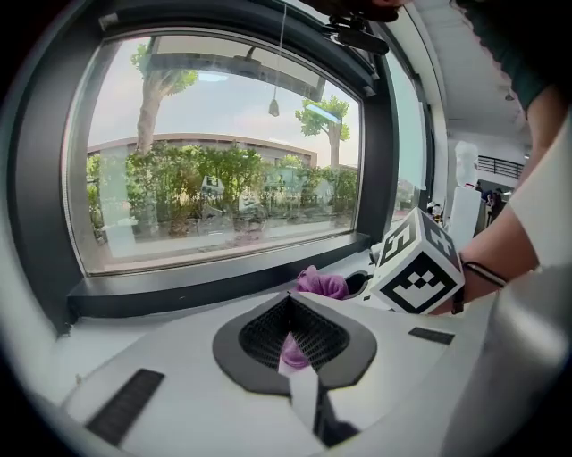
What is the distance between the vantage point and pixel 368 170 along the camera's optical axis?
1.563ft

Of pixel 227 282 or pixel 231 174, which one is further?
pixel 231 174

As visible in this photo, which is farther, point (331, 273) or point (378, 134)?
point (378, 134)

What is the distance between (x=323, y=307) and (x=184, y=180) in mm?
303

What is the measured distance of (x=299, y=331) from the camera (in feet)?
0.282

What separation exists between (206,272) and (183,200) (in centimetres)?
15.0

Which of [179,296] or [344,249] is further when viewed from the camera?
[344,249]

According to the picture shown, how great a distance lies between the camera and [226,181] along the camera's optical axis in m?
0.268

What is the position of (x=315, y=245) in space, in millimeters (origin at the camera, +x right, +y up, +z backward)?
(84, -53, -374)

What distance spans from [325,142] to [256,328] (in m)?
0.472

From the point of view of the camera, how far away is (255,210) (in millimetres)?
317

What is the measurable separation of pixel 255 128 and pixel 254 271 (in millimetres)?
314

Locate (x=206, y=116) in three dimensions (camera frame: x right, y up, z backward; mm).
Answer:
(-164, 228, -207)

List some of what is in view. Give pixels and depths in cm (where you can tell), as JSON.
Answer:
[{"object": "glass", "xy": [214, 170]}, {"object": "cloth", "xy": [321, 284], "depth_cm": 19.9}]

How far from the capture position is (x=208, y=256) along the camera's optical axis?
0.273 m

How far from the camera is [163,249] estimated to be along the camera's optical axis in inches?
8.83

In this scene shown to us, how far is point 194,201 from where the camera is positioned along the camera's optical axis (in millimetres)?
243

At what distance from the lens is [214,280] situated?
210 millimetres
